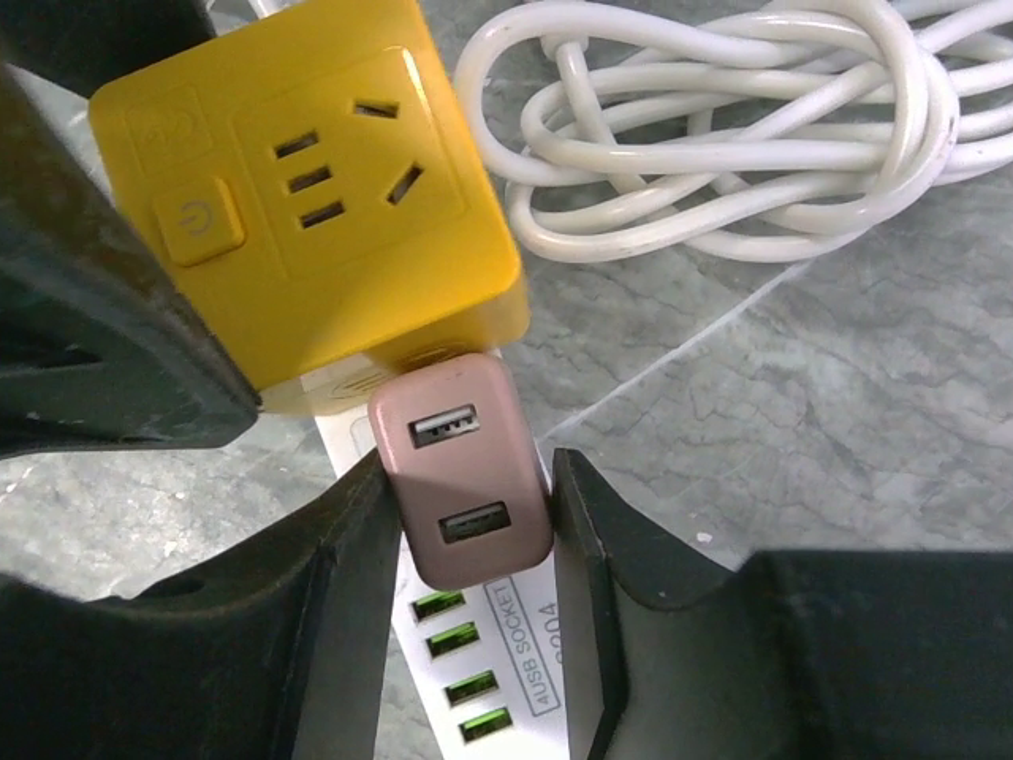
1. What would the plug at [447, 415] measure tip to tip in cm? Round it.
~4 centimeters
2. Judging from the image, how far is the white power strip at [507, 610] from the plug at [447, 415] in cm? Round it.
~7 centimeters
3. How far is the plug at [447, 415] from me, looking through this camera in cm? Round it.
~12 centimeters
